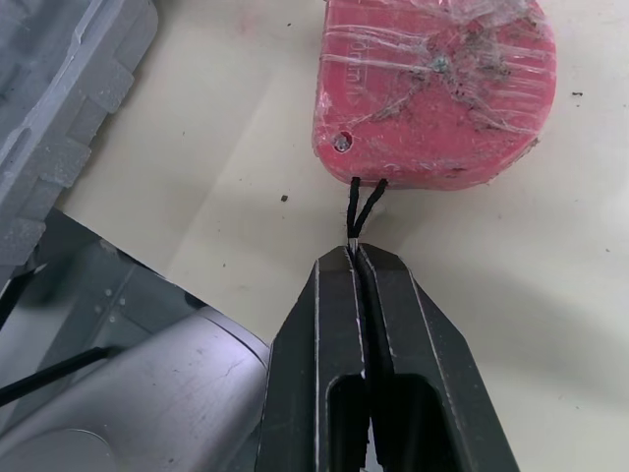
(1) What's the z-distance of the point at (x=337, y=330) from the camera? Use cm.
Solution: About 6.2 centimeters from the camera.
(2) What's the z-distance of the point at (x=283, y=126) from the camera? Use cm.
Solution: About 11.1 centimeters from the camera.
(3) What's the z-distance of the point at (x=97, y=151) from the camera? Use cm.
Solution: About 12.3 centimeters from the camera.
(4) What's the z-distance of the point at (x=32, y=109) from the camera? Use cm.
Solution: About 11.0 centimeters from the camera.
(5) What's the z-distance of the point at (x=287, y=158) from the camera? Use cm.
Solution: About 11.0 centimeters from the camera.
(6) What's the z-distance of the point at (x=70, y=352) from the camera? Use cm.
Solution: About 85.0 centimeters from the camera.
